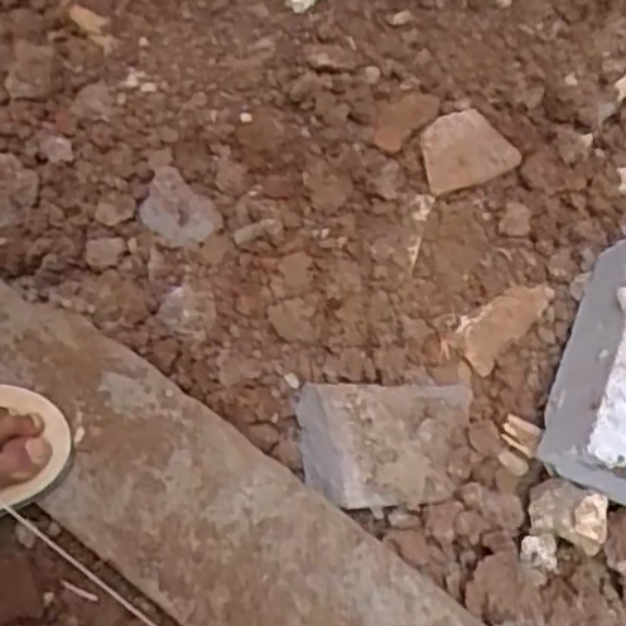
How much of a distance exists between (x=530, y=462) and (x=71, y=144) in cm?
51.7

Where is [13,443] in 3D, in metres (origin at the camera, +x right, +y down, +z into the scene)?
(-0.227, 0.099, 0.624)

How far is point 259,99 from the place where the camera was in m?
0.79

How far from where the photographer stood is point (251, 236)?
73.6 centimetres

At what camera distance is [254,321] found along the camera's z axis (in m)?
0.73

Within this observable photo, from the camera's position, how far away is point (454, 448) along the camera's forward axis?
691mm

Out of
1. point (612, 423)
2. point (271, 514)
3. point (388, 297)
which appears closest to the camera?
point (612, 423)

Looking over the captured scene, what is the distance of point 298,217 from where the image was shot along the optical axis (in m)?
0.75

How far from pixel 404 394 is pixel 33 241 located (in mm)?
376

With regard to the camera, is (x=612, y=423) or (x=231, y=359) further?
(x=231, y=359)

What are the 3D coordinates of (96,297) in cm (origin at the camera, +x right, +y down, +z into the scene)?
(-19.5, -1.4, 74.0)

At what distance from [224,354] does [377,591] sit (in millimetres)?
241

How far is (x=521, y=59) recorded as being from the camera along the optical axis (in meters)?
0.78

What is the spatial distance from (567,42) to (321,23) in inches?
9.51

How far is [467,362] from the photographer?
2.338ft

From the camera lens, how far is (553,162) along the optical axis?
2.417ft

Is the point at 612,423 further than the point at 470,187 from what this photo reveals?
No

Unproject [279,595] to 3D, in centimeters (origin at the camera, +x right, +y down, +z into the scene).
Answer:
(-2.5, 21.2, 61.9)

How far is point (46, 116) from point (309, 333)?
34.2 cm

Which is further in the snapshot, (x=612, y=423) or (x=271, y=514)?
(x=271, y=514)

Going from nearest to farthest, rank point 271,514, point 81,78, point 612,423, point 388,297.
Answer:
point 612,423, point 271,514, point 388,297, point 81,78

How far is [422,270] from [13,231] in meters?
0.38

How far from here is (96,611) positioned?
25.67 inches
